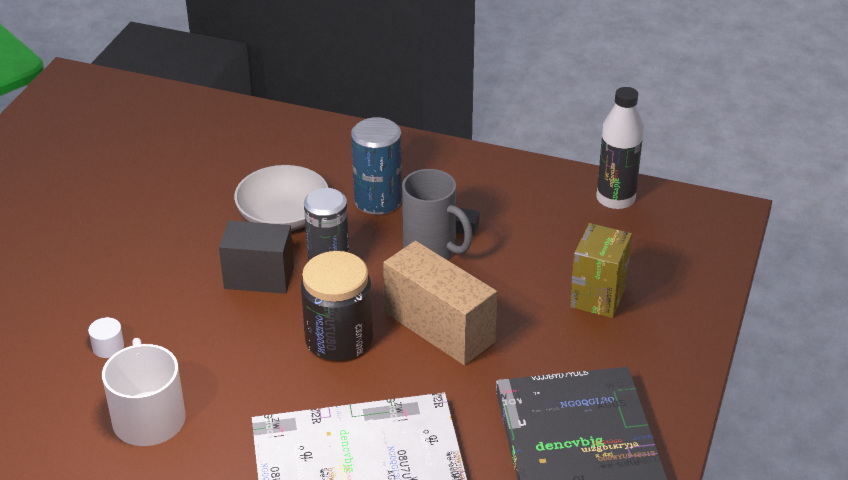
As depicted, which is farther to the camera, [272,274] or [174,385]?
[272,274]

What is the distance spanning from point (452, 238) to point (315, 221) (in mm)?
203

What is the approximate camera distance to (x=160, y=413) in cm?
162.5

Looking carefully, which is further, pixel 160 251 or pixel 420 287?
pixel 160 251

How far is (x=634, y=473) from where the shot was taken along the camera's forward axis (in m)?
1.59

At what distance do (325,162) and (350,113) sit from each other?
91.0cm

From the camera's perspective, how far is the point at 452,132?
10.332 feet

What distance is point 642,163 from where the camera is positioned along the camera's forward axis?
337.4cm

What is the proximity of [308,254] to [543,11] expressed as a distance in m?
2.22

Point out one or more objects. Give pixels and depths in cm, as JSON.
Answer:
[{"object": "box", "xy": [440, 302], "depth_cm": 171.6}, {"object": "bowl", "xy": [277, 194], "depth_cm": 199.1}]

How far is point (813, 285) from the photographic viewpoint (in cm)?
304.7

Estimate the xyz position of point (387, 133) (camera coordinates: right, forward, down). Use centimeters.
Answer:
(-4.8, 190.4, -14.1)

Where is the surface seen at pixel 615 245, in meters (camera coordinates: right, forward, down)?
(0.236, 1.777, 0.007)

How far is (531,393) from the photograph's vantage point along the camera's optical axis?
5.523ft

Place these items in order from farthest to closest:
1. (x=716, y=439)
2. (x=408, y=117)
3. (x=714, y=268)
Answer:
1. (x=408, y=117)
2. (x=716, y=439)
3. (x=714, y=268)

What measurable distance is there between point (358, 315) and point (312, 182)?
328 mm

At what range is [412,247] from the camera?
5.847 feet

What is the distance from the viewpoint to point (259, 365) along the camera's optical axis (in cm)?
174.8
